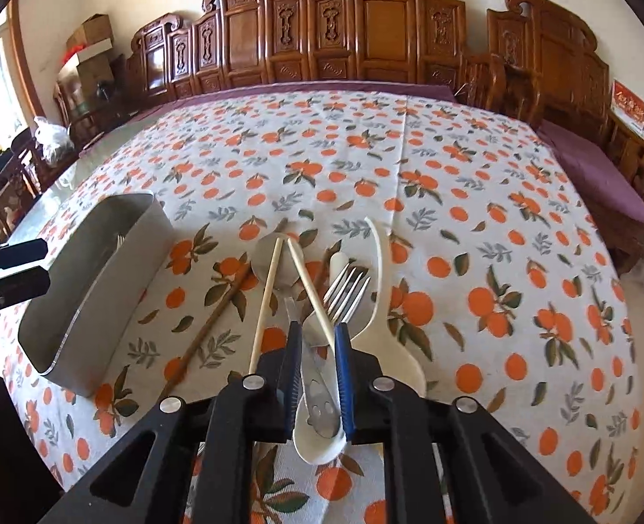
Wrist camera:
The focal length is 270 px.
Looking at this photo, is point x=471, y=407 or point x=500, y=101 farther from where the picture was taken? point x=500, y=101
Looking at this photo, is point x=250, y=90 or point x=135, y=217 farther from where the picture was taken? point x=250, y=90
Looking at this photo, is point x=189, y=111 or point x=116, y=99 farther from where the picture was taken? point x=116, y=99
